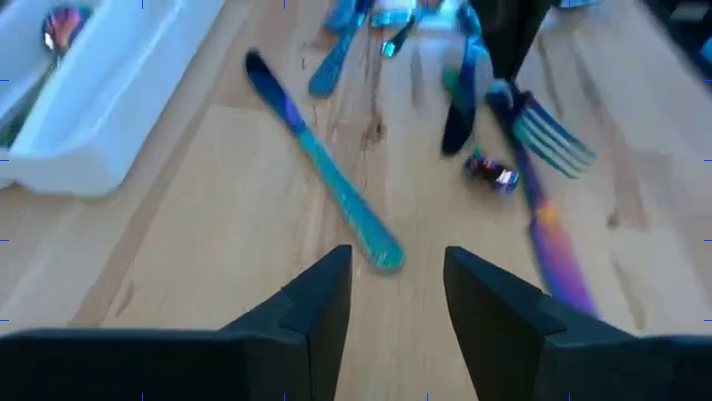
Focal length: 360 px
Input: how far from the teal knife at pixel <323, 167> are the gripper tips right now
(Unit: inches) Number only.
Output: 5.2
